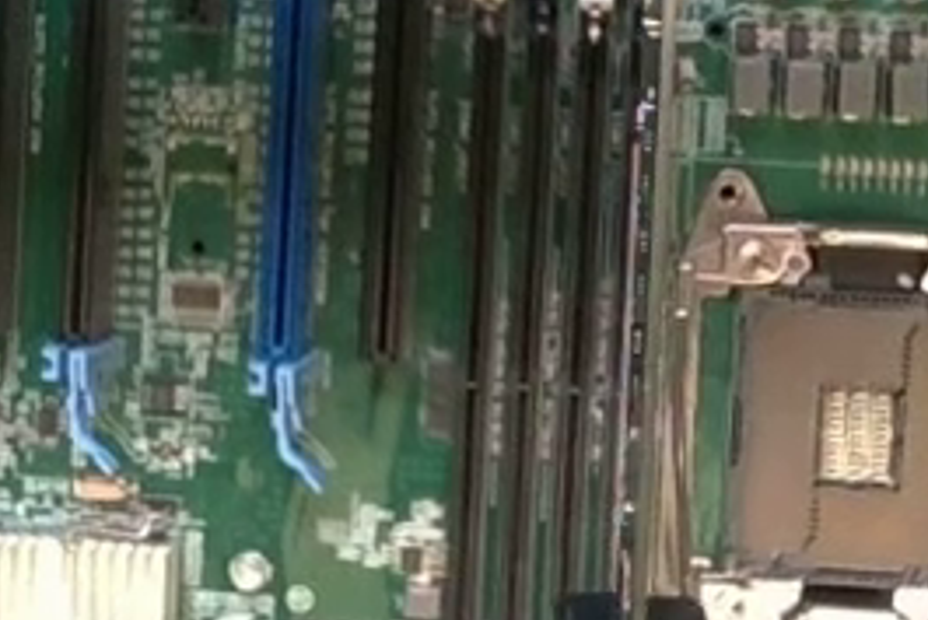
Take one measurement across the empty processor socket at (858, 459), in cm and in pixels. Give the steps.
True size ~ 5.6 cm
Opposite edges: (853, 578), (866, 302)
Apparent size = sqrt((866 - 853)**2 + (578 - 302)**2) = 276 px
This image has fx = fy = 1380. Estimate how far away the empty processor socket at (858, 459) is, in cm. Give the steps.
Distance from the camera = focal length * true size / apparent size = 1380 * 5.6 / 276 = 28.0 cm
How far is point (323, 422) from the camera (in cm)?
28.1
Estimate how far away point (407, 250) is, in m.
0.276
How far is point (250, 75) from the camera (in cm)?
28.2
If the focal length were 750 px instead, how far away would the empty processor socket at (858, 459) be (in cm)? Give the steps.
Distance from the camera = focal length * true size / apparent size = 750 * 5.6 / 276 = 15.2 cm
